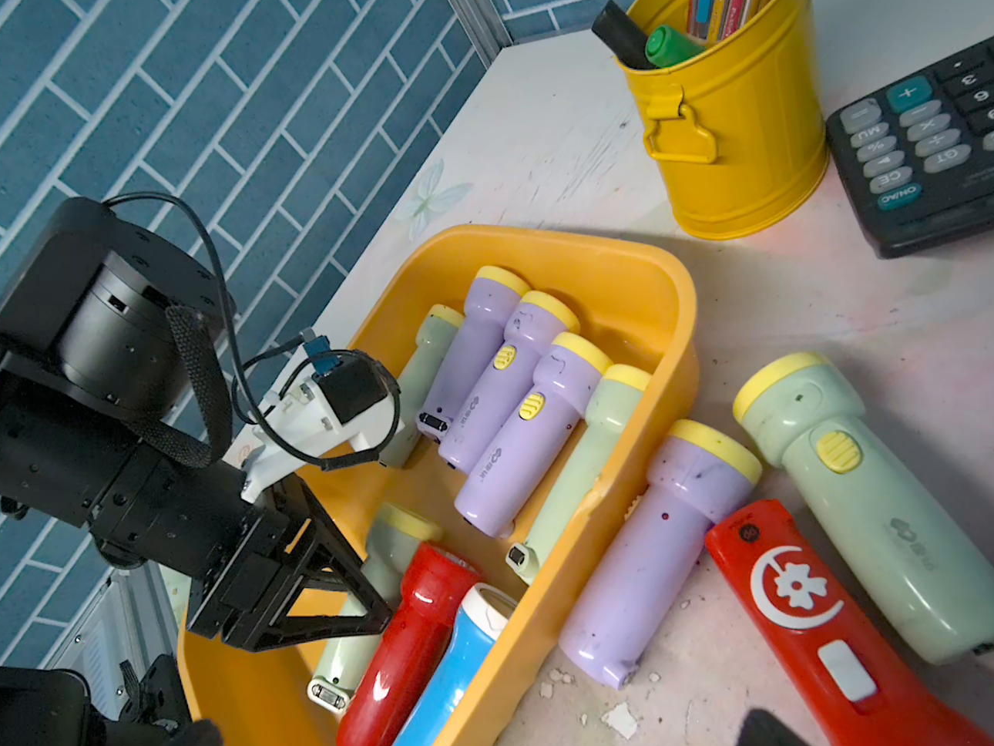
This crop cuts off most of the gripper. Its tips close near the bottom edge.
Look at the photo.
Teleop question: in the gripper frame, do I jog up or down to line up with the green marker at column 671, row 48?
Up
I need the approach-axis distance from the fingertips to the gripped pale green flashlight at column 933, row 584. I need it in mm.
~81 mm
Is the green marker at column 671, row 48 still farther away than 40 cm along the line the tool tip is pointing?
Nope
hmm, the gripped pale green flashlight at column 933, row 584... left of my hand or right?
Right
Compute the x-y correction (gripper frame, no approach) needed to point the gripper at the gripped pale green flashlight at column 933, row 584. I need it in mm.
Right by 163 mm / down by 36 mm
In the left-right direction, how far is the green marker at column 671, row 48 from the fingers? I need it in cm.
Right by 9.7 cm
